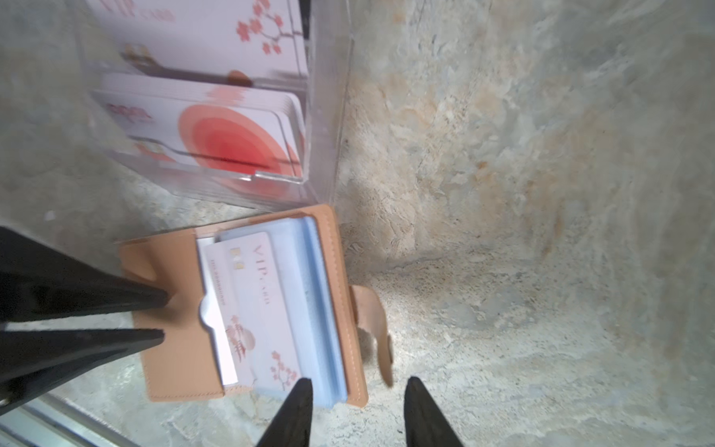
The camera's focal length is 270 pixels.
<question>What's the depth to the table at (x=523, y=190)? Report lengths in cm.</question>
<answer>Roughly 14.6 centimetres from the viewpoint.</answer>
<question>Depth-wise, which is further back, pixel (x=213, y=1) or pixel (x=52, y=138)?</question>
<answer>Pixel (x=52, y=138) is further away.</answer>
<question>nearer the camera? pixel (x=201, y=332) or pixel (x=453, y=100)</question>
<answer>pixel (x=453, y=100)</answer>
